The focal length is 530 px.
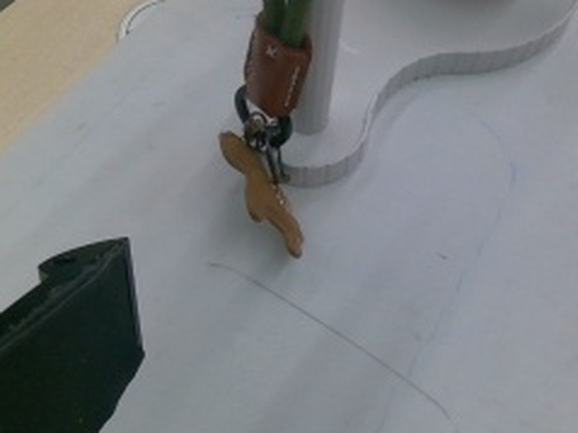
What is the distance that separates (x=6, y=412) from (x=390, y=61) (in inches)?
9.13

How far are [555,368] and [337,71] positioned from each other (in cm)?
16.5

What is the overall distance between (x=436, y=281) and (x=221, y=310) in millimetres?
92

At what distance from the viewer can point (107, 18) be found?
0.31 metres

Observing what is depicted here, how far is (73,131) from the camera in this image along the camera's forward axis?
0.26 metres

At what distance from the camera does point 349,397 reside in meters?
0.20

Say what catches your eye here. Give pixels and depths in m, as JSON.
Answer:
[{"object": "tan bear-shaped charm", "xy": [267, 199], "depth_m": 0.208}, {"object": "green lanyard", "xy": [276, 15], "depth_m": 0.168}]

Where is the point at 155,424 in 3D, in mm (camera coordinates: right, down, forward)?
(-50, 79, 201)

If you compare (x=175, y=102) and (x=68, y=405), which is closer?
(x=68, y=405)

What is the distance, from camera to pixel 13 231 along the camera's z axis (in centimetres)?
23.5

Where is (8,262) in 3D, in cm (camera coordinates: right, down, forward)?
(-11.6, 1.9, 22.9)

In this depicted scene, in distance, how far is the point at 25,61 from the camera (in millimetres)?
297

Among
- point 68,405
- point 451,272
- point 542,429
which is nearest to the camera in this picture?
point 68,405

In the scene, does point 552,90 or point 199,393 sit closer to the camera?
point 199,393

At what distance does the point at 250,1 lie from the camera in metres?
0.29

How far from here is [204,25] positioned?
0.28 m

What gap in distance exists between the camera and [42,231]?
23.5cm

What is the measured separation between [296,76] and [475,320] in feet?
0.41
